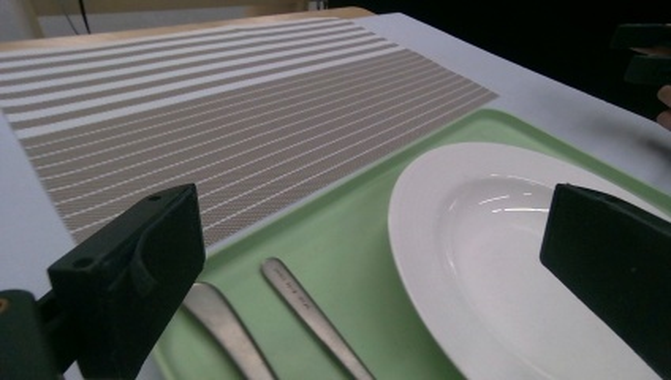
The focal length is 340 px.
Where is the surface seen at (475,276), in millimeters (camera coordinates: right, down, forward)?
(87, 54, 213)

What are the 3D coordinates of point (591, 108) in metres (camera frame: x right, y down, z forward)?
(0.341, -0.109, 0.455)

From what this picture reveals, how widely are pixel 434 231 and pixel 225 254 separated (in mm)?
123

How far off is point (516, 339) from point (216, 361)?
0.156m

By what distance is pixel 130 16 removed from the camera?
138.8 centimetres

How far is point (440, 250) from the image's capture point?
0.209 m

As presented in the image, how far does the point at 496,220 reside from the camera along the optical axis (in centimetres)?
25.3

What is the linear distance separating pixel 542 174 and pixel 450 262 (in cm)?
11.6

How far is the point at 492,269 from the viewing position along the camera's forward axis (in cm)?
21.9

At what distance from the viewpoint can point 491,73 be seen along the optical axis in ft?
1.605

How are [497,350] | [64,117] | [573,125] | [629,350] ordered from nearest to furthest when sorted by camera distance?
[497,350] < [629,350] < [64,117] < [573,125]

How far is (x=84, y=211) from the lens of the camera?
0.202 m

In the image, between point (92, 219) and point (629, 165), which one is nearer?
point (92, 219)

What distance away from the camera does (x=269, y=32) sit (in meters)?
0.460

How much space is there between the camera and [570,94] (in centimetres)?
48.1

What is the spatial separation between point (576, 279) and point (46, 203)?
0.847 feet

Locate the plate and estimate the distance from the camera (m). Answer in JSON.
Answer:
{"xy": [508, 262], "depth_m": 0.227}

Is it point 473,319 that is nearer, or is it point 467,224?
point 473,319
